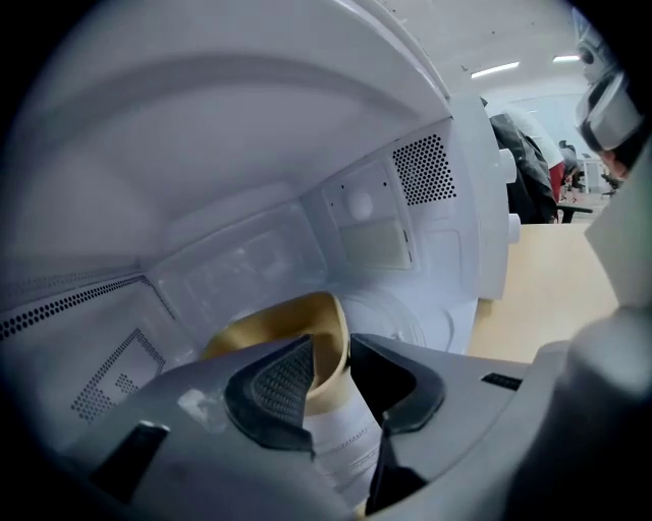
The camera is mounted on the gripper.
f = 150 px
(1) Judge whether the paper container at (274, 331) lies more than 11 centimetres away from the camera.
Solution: yes
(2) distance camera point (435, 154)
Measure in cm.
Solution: 9.6 centimetres
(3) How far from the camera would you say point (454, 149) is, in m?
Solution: 0.082 metres
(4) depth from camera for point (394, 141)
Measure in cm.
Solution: 11.6 centimetres
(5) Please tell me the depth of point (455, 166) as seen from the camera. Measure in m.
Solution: 0.089 metres
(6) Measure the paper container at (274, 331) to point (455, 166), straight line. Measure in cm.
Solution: 23.4 centimetres
